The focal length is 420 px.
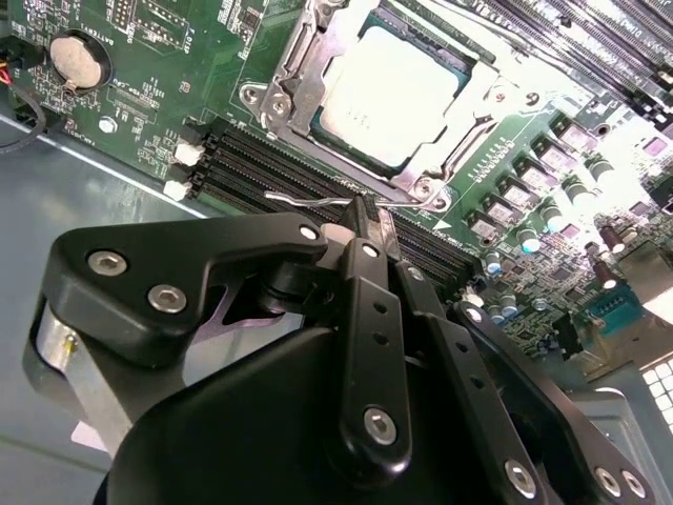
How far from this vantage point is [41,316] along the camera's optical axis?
7.5 centimetres

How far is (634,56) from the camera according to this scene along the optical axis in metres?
0.14

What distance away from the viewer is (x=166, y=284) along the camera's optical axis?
7.6cm

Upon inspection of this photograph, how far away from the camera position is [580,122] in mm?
162

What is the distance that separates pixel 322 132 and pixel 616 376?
183 millimetres

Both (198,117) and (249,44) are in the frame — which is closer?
(249,44)

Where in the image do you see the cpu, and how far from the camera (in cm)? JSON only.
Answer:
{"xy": [391, 91], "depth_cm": 15.5}

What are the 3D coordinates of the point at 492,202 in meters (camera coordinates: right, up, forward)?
(0.069, 0.021, 0.183)

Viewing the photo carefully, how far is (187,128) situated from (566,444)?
16.0 centimetres

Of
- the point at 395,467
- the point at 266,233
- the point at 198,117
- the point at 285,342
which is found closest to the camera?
the point at 395,467

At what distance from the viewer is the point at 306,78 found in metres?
0.16

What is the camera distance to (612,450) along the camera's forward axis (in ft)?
0.29

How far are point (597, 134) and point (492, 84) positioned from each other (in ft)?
0.17

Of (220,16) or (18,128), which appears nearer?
(220,16)

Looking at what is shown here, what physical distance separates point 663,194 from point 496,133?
0.242 ft

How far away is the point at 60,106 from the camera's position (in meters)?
0.18

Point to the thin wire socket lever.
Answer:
(324,202)

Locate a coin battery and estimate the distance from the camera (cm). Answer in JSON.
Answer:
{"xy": [80, 60], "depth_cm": 16.4}

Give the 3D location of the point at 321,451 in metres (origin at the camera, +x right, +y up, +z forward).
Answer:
(-0.002, -0.032, 0.065)

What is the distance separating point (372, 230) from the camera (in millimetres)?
141
